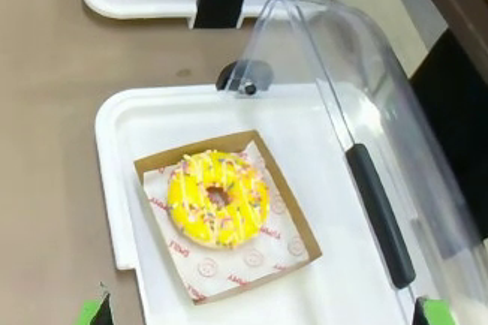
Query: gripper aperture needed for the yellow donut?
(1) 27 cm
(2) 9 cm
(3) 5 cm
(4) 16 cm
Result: 2
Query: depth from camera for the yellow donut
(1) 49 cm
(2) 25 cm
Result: 1
